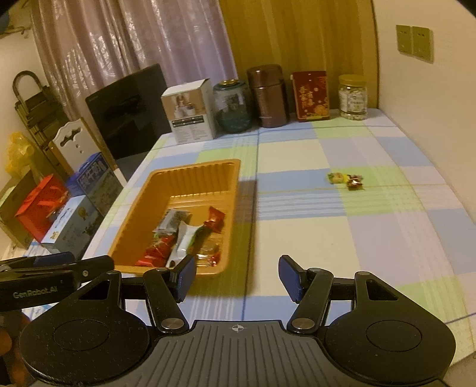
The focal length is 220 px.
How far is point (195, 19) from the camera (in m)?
1.082
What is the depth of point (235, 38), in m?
0.563
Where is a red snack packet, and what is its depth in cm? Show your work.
Position in the image: (214, 223)
Endpoints: (211, 230), (218, 210)
Size in pixels = sqrt((218 - 211)^2 + (230 - 210)^2) = 21 px
Actual size ≈ 4.1 cm
Depth = focal length * actual size / size in pixels = 220 * 4.1 / 21 = 43.0 cm
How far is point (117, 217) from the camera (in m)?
0.505
